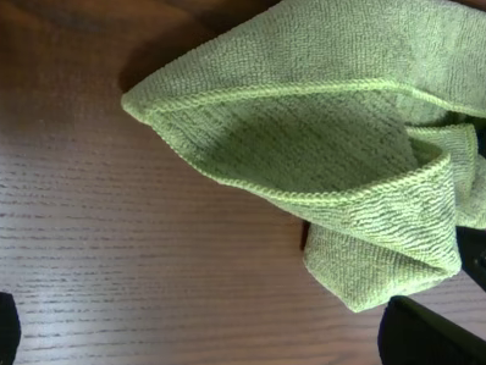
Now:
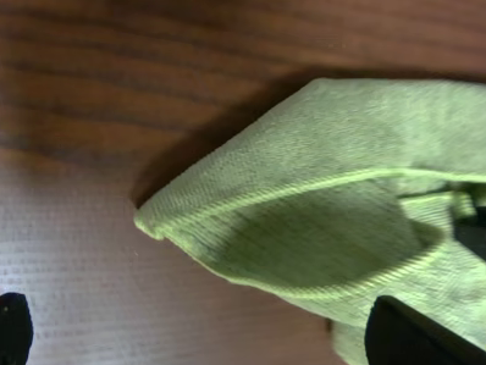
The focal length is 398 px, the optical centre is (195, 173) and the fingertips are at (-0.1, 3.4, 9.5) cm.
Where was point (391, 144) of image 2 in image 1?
[403, 57]
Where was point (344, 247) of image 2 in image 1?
[340, 157]
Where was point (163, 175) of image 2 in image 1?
[155, 58]
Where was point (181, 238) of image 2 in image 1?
[168, 132]
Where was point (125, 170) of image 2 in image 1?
[110, 41]
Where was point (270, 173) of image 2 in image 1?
[276, 67]
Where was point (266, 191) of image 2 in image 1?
[270, 85]
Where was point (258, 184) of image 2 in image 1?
[262, 77]
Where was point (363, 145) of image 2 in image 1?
[375, 53]
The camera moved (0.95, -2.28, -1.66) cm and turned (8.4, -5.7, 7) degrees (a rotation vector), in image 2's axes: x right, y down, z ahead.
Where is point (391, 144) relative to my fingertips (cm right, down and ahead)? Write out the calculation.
In image 1: (403, 57)
Lens distortion: small
Without the rotation = (403, 57) rotated by (-8.4, 5.7, -7) degrees = (434, 86)
Shift in y = 86 - 144 = -58 px
Pixels from centre = 86 - 173 = -87 px
Depth = (focal length × move down - pixels from centre × move ahead) / shift = (398 × (-2.28) - (-87) × (-1.66)) / (-58) = (-907.44 - 144.42) / (-58) = -1051.86 / (-58) = 18.1 cm
Right of the camera = (x - centre x) × depth / focal length = (391 - 195) × 18.1 / 398 = 8.9 cm
Down from the camera = (y - centre y) × depth / focal length = (144 - 173) × 18.1 / 398 = -1.3 cm
From the fingertips = (right, down, depth) - fingertips = (8.9, -1.3, 18.1) - (-0.1, 3.4, 9.5) = (9.0, -4.7, 8.6) cm
Is that point where the fingertips would close? no
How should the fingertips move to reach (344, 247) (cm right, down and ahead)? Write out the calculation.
In image 1: (340, 157)
Lens distortion: small
Without the rotation = (340, 157) rotated by (-8.4, 5.7, -7) degrees = (387, 195)
Shift in y = 195 - 247 = -52 px
Pixels from centre = 195 - 173 = 22 px
Depth = (focal length × move down - pixels from centre × move ahead) / shift = (398 × (-2.28) - 22 × (-1.66)) / (-52) = (-907.44 - (-36.52)) / (-52) = -870.92 / (-52) = 16.7 cm
Right of the camera = (x - centre x) × depth / focal length = (344 - 195) × 16.7 / 398 = 6.3 cm
Down from the camera = (y - centre y) × depth / focal length = (247 - 173) × 16.7 / 398 = 3.1 cm
From the fingertips = (right, down, depth) - fingertips = (6.3, 3.1, 16.7) - (-0.1, 3.4, 9.5) = (6.4, -0.3, 7.2) cm
Is that point where the fingertips would close? no
